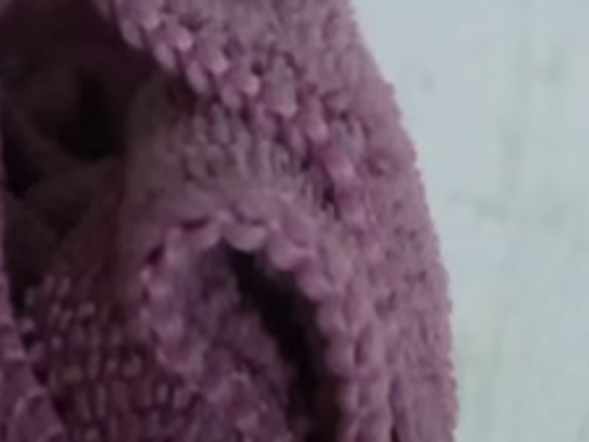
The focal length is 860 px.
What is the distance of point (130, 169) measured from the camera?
8.2 cm

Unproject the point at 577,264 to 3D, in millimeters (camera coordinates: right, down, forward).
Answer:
(59, 9, 176)

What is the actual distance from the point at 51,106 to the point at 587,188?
4.45 inches

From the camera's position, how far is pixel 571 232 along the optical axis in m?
0.17

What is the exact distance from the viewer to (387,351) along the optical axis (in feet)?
0.28

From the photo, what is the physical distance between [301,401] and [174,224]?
22mm

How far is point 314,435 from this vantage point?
0.08m

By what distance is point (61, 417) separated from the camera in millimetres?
75

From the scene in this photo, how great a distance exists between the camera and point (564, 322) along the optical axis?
18.3cm

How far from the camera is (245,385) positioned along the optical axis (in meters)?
0.08

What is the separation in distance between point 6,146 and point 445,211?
4.08 inches

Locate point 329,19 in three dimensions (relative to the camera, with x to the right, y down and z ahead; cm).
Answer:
(0.4, -2.2, 9.5)

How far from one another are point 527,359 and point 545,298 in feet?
0.05

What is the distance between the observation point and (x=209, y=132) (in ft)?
0.27

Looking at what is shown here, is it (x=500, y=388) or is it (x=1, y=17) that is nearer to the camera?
(x=1, y=17)

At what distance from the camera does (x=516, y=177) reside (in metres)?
0.17

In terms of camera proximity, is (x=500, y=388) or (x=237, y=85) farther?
(x=500, y=388)

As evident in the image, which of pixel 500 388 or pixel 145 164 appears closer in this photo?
pixel 145 164

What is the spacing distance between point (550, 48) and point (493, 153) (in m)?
0.02

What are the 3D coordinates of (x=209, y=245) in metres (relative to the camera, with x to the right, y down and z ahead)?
(-0.008, 0.002, 0.075)
